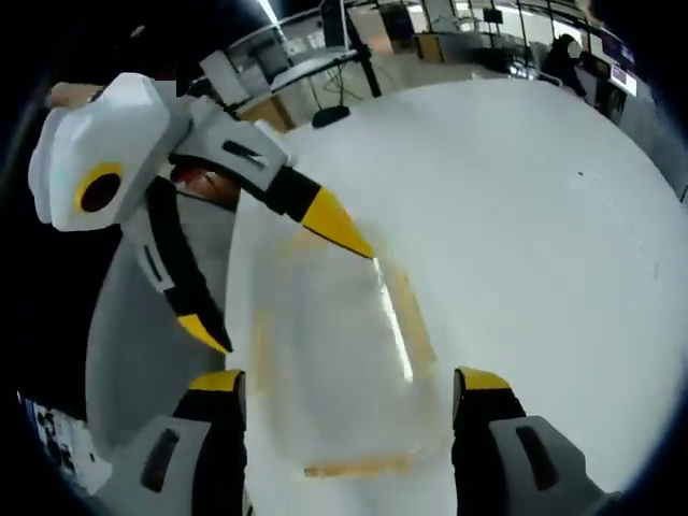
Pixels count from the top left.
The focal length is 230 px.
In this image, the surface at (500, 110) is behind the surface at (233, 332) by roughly 85 millimetres.
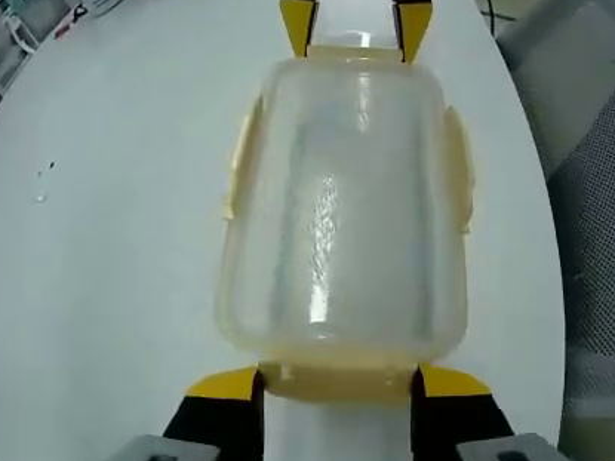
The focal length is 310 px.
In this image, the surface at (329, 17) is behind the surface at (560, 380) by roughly 186 millimetres.
